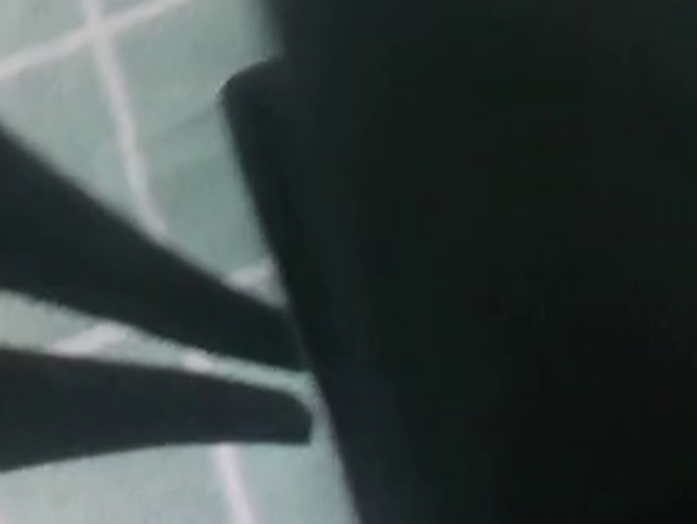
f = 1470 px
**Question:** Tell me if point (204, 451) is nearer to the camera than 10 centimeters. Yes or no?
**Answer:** No

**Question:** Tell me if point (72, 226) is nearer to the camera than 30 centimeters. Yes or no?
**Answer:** Yes

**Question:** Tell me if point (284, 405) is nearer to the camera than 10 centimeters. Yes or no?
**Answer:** No

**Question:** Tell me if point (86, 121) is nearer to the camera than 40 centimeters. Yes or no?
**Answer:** Yes

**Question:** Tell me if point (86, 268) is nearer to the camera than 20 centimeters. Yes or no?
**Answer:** Yes

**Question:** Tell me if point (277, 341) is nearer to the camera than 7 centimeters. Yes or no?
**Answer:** No

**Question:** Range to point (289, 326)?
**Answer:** 17.9 centimeters

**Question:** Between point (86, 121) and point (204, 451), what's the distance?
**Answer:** 5.6 centimeters

